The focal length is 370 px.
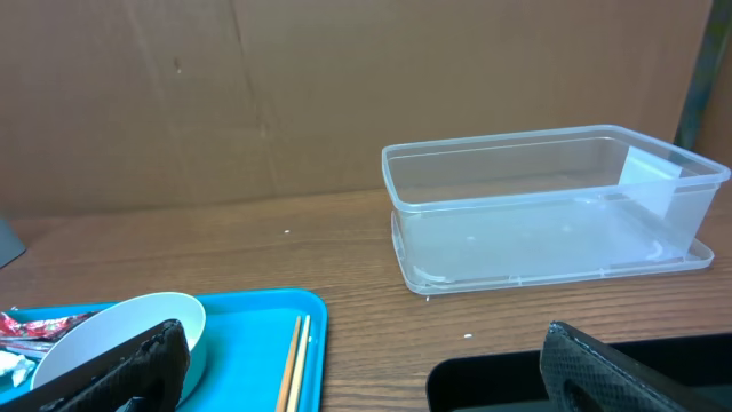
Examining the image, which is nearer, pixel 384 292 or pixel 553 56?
pixel 384 292

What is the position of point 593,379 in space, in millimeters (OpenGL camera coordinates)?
(46, -35, -74)

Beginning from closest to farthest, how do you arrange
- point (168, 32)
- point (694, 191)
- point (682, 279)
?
point (694, 191)
point (682, 279)
point (168, 32)

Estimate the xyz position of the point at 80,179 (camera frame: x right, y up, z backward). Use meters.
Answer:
(-0.489, 0.044, -0.637)

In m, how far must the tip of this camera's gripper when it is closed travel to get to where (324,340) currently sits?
0.247

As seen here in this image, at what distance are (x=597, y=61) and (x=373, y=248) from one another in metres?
0.439

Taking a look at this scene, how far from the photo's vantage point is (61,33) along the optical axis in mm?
532

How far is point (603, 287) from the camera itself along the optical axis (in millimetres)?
367

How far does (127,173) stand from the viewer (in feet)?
2.071

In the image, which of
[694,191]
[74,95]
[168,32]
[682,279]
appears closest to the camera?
[694,191]

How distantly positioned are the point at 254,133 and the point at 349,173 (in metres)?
0.168

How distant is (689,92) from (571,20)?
0.232 metres

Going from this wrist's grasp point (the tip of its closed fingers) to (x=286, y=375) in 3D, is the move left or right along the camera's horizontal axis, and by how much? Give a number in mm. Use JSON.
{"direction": "left", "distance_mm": 61}

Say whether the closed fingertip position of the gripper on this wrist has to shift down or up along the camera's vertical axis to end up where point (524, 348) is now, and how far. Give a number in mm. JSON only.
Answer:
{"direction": "down", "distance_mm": 86}

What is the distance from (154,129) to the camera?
59.6cm

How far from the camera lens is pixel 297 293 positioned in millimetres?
379

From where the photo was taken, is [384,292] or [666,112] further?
[666,112]

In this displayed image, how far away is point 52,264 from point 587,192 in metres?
0.676

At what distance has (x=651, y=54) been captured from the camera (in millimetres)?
544

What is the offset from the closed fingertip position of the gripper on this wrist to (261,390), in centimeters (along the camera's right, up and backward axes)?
(-8.1, -11.4, -20.1)

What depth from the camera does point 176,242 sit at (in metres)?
0.542

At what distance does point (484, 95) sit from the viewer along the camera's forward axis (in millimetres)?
572

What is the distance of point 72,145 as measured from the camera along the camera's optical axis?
610 mm

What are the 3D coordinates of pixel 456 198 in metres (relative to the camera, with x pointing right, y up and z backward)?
(0.132, 0.008, -0.521)

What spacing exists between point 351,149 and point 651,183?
402mm

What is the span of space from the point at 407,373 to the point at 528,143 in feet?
1.125

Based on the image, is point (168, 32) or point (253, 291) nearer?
point (253, 291)
